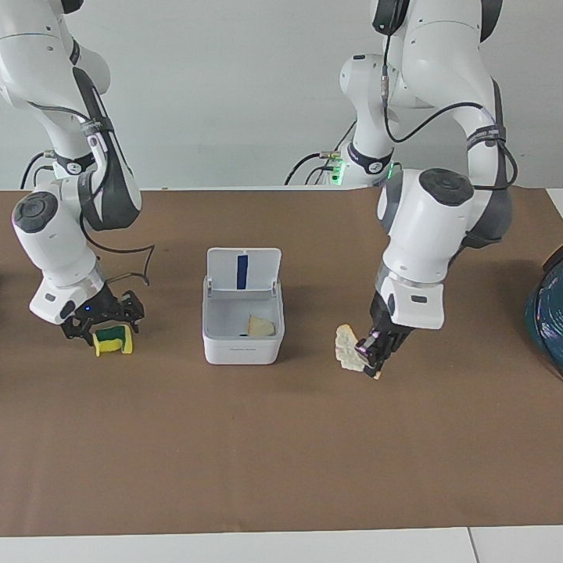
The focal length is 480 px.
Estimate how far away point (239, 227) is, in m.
1.172
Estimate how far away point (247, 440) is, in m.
0.869
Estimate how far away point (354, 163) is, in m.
1.337
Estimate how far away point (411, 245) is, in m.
0.630
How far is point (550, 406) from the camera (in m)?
0.925
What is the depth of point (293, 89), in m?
1.725
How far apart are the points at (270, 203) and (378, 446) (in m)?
0.632
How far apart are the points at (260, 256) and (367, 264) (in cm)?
35.3
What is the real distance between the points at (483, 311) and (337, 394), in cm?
39.3
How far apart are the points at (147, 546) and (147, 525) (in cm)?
3.2
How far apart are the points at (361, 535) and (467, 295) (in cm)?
56.5
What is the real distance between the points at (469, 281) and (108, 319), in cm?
79.4
